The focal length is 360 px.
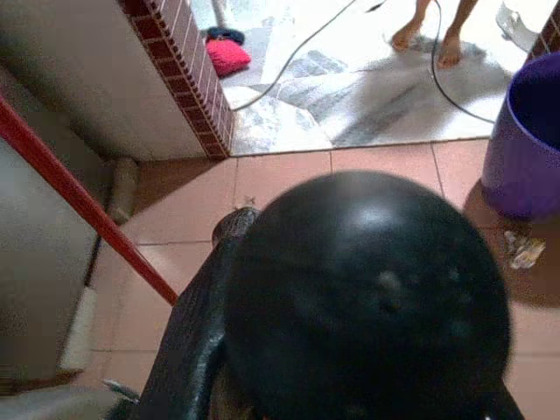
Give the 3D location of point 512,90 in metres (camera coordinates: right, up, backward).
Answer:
(0.475, 0.236, -0.726)

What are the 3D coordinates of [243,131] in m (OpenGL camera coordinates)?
(-0.119, 0.240, -1.150)

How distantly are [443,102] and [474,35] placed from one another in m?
0.318

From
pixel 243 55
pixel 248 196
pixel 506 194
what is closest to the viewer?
pixel 506 194

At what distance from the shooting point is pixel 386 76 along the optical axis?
115.7 cm

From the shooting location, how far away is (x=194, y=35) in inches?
35.75

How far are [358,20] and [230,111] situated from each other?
61.1 centimetres

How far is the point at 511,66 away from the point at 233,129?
2.891ft

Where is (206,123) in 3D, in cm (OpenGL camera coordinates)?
(-20.3, 22.7, -98.2)

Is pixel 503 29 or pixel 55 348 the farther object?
pixel 503 29

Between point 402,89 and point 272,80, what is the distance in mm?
439

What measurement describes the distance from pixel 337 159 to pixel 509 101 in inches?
17.67

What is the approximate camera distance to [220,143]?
1048 millimetres

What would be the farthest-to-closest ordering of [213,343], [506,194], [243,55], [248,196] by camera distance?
[243,55] → [248,196] → [506,194] → [213,343]

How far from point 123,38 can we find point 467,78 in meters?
0.972

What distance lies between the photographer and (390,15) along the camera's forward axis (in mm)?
1295

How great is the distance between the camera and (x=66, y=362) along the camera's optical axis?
83.6cm

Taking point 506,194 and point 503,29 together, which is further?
point 503,29

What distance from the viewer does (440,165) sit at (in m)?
0.969

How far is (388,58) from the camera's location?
3.916 feet

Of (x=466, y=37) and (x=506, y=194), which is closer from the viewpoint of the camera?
(x=506, y=194)

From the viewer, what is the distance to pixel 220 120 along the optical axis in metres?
1.048

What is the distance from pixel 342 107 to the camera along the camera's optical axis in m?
1.127
